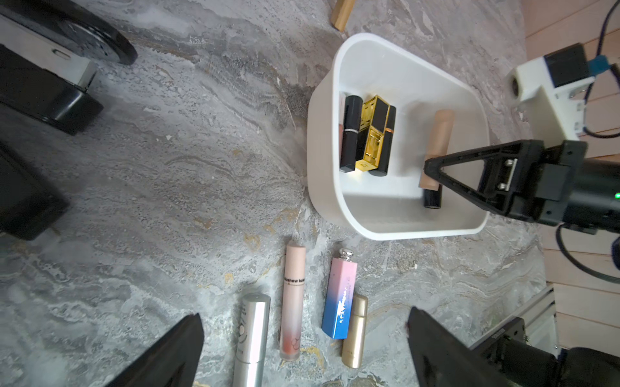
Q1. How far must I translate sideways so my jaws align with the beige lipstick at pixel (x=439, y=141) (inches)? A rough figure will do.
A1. Right: 6 in

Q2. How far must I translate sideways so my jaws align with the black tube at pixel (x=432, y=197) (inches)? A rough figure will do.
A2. Right: 7 in

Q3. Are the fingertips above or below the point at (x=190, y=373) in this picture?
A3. Above

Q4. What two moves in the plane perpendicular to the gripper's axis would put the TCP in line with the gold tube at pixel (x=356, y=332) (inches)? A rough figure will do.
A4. Right: 2 in / down: 5 in

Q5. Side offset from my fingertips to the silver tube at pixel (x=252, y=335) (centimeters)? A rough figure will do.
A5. Left: 4 cm

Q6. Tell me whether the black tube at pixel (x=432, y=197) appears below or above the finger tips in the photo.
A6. Above

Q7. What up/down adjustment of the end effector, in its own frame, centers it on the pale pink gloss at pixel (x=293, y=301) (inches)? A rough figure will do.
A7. Down: 3 in

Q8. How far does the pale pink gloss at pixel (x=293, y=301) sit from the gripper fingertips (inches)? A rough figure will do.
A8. 4 in

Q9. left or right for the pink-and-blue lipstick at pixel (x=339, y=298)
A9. Right

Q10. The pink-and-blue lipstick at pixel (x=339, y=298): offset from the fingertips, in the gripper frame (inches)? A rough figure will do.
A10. Right: 1 in / down: 4 in / forward: 3 in

